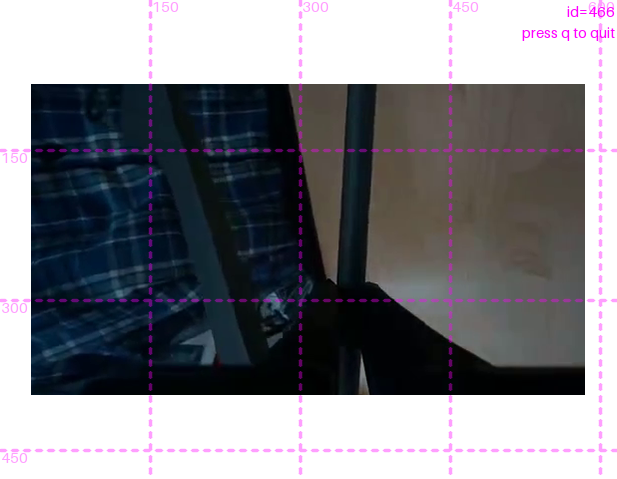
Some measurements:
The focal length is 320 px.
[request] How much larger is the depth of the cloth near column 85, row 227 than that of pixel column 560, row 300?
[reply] 0.124 m.
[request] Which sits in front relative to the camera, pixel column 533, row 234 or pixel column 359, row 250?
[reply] Pixel column 359, row 250.
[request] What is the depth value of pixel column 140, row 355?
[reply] 0.315 m.
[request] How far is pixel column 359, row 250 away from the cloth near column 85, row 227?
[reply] 0.295 m.
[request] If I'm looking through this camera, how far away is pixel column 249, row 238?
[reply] 0.344 m.
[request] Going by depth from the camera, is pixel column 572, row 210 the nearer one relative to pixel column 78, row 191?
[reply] Yes.
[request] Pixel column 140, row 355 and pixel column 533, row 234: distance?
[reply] 0.341 m.
